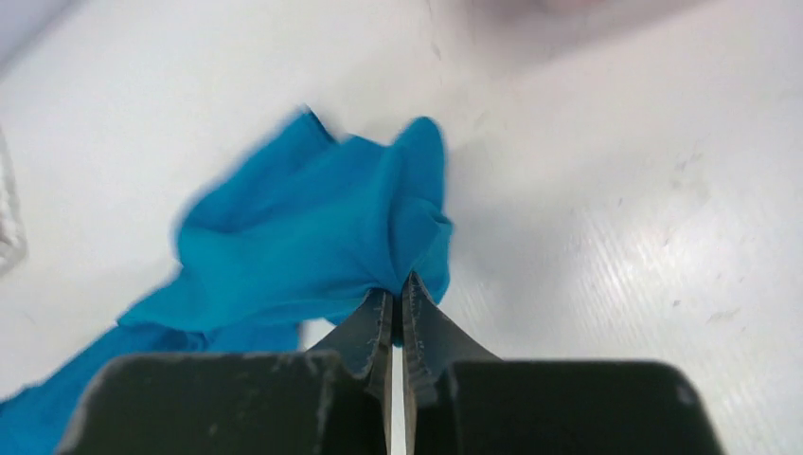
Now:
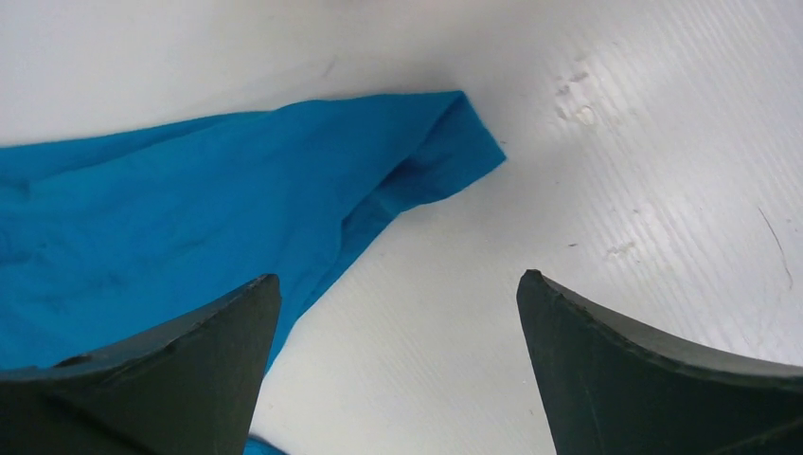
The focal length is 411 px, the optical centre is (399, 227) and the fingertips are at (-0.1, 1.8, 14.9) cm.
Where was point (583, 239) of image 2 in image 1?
[687, 298]
